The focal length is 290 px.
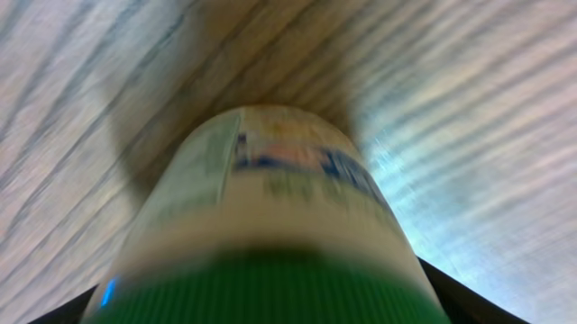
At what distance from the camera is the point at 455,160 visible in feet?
0.34

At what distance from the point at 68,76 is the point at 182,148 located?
37 millimetres

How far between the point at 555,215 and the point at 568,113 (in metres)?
0.05

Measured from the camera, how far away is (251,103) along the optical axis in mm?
89

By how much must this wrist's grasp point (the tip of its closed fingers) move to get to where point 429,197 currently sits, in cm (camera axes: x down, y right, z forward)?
(-2.1, 5.5, 1.7)

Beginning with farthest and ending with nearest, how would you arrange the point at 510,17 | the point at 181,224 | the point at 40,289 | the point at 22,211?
the point at 40,289
the point at 22,211
the point at 510,17
the point at 181,224

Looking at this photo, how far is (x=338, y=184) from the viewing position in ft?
0.22

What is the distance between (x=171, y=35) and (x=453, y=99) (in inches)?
3.38

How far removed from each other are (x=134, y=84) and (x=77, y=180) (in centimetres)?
4.3

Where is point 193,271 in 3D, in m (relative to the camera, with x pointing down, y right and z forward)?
(0.018, -0.015, 0.048)

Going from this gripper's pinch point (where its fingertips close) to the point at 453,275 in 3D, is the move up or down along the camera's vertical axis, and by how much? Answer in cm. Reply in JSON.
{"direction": "down", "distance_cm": 1.9}

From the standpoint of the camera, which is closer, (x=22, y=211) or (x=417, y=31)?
(x=417, y=31)

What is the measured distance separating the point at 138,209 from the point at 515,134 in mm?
136

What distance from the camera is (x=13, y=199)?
0.10m

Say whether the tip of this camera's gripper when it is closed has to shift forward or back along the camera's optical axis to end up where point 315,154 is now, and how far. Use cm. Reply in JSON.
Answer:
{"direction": "back", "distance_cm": 2.4}

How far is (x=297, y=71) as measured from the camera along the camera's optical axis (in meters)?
0.09

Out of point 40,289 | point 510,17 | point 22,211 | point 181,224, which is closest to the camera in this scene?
point 181,224

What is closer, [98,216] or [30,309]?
[98,216]

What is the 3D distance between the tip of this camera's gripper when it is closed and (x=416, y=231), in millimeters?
60

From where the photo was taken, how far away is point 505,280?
139 millimetres

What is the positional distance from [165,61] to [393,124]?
0.236ft

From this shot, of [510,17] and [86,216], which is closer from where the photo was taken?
[510,17]

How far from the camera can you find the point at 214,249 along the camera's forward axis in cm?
5.0

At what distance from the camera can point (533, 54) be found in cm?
8.6

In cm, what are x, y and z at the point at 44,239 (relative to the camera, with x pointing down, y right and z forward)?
(3.1, -9.3, 11.2)

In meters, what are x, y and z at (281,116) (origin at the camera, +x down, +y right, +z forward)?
(-0.013, -0.001, 0.085)

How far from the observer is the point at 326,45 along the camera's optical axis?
0.08 m
